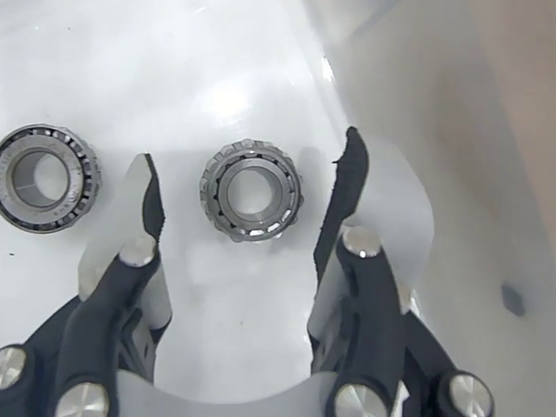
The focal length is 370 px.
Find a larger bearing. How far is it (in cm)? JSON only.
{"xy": [36, 208], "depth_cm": 12.9}
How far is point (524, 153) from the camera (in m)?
0.07
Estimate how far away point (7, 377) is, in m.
0.07
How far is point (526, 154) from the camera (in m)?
0.07
